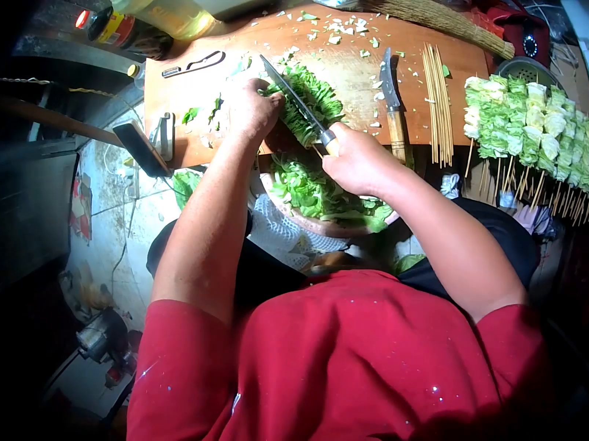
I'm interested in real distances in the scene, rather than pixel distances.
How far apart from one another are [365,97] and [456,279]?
0.324m

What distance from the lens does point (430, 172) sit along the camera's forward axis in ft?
1.837

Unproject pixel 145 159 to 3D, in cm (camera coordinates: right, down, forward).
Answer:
(-36.2, -13.8, 44.3)

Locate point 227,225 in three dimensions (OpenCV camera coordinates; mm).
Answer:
(-71, 6, 235)

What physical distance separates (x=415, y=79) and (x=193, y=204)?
41.0cm

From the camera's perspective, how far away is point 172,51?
34.8 cm

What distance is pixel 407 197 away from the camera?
216mm

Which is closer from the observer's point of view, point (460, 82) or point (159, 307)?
point (159, 307)

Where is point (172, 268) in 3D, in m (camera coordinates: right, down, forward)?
(-0.118, 0.046, 0.191)

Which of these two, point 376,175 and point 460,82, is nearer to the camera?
point 376,175

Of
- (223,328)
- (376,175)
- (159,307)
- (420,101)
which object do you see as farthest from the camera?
(420,101)

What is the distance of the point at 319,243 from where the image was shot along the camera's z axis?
0.686 meters

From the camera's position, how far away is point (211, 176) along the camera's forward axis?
244mm

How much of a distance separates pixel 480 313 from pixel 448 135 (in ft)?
1.048

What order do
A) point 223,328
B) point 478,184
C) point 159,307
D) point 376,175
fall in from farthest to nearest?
1. point 478,184
2. point 376,175
3. point 223,328
4. point 159,307

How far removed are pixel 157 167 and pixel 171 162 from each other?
3.9 cm

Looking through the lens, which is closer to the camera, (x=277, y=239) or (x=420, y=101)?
(x=420, y=101)

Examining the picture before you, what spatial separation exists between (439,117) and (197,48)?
512mm

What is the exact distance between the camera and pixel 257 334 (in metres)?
0.196

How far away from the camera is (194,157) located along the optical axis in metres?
0.429

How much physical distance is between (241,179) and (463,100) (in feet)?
1.381

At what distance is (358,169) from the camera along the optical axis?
23.8 cm

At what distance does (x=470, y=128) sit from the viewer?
29.9 centimetres
